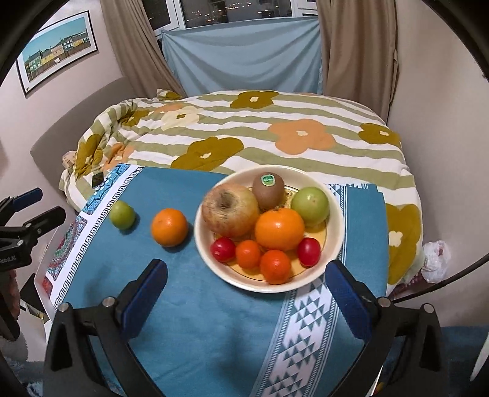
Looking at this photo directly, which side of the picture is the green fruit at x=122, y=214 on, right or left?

left

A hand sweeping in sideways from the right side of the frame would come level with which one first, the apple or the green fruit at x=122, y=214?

the apple

